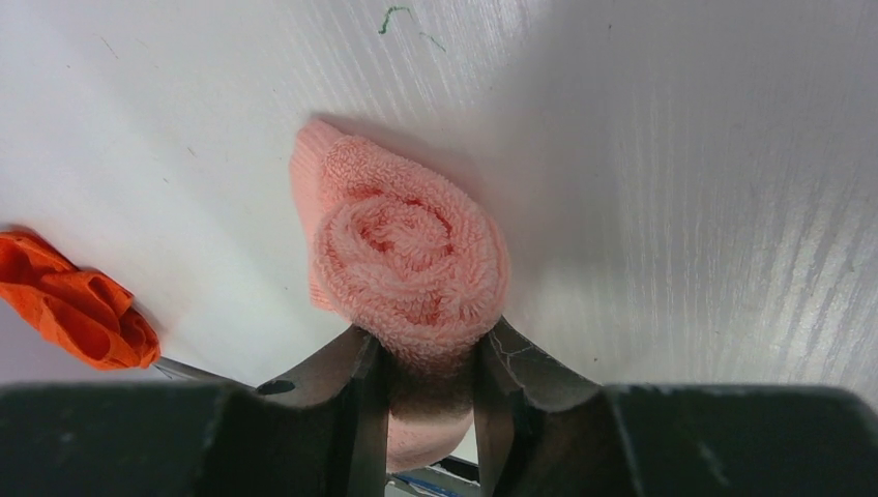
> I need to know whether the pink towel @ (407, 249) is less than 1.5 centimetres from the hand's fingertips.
no
